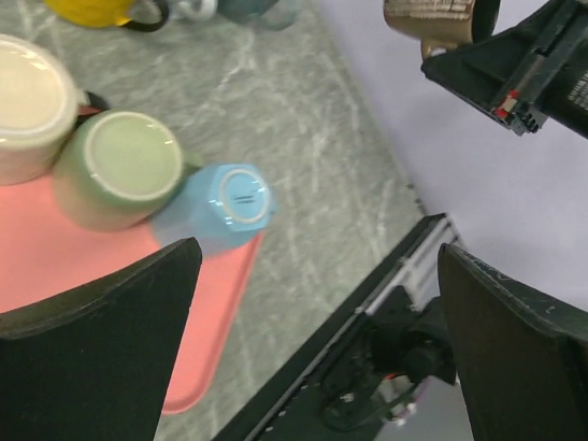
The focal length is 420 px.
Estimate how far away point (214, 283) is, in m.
0.431
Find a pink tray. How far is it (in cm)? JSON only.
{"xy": [45, 256], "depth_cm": 34.0}
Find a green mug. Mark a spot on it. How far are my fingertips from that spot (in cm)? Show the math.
Where the fingertips would meet: at (317, 250), depth ≈ 14.9 cm
Green mug: at (124, 165), depth ≈ 31.2 cm
Forward = object depth − fingertip depth = 31.2 − 14.9 = 16.3 cm
Right of the fingertips ≈ -15.1 cm
Down from the fingertips ≈ -4.4 cm
Distance = √(forward² + right² + down²) = √(16.3² + (-15.1)² + (-4.4)²) = 22.7 cm
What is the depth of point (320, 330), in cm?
51.5
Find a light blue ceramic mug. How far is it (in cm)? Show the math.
Location: (221, 208)
Opposite edges: (189, 178), (234, 246)
Size in the image = √((234 − 189)² + (246 − 178)²) = 82 px
Physical size ≈ 6.8 cm
Distance = focal length × physical size / size in the image = 420 × 6.8 / 82 = 34.8 cm
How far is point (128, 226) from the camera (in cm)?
37.1
